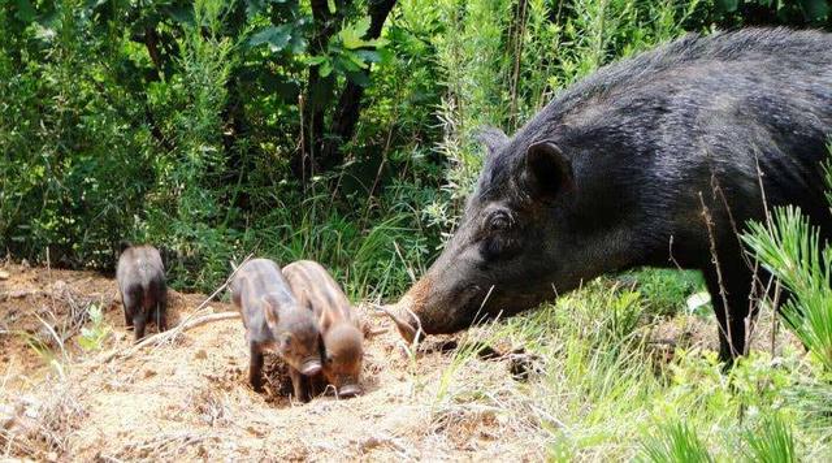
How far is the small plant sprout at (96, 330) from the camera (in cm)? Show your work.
Edge pixels: (101, 306), (84, 350)
Physical span ≈ 22.0 cm
Apparent span = √((101 - 84)² + (350 - 306)²) = 47 px
Focal length ≈ 1230 px
Depth = focal length · physical span / apparent span = 1230 · 22.0 / 47 = 575.7 cm
